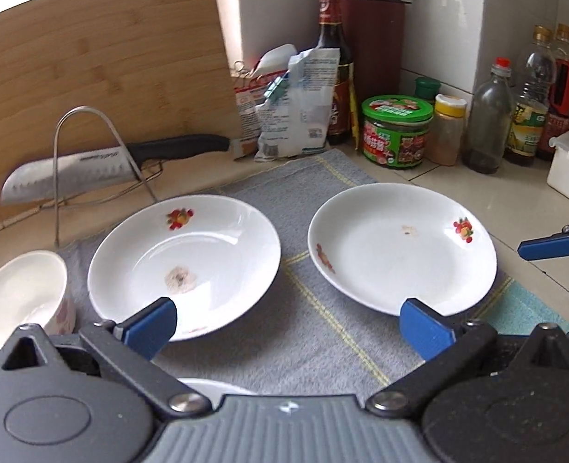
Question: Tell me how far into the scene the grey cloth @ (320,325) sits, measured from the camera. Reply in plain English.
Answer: From the viewpoint of this photo, the grey cloth @ (320,325) is 27.0 centimetres away.

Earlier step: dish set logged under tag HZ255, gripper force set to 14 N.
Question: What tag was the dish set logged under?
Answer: The dish set was logged under tag HZ255.

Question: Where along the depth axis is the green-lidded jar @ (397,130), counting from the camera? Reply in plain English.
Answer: The green-lidded jar @ (397,130) appears at a camera distance of 41.5 centimetres.

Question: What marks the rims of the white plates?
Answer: Small red floral designs

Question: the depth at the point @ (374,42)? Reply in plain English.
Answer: The depth of the point @ (374,42) is 44.9 centimetres.

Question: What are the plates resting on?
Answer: They are resting on a grey patterned cloth spread on a counter.

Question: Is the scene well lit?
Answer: Yes, the scene is bright and clearly visible.

